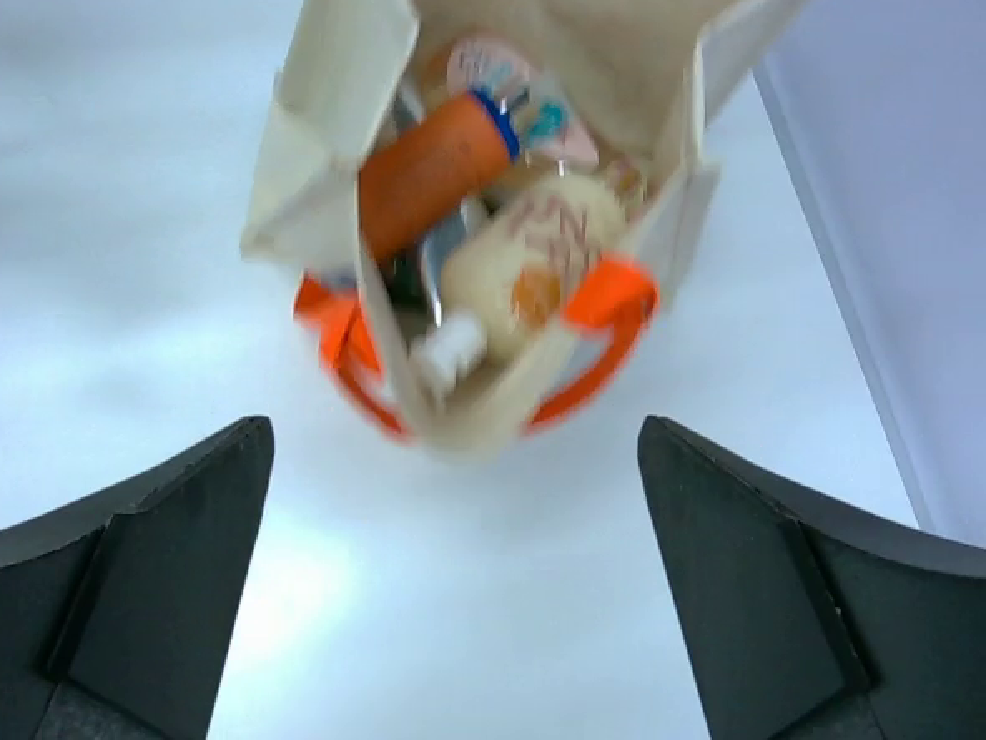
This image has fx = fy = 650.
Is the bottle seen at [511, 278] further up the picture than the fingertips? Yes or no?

yes

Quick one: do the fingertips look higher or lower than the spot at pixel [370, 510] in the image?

higher

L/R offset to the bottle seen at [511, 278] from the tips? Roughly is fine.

right 0.03 m

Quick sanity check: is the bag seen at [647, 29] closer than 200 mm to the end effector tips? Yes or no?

no

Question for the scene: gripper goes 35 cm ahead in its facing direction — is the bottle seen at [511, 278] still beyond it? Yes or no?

no

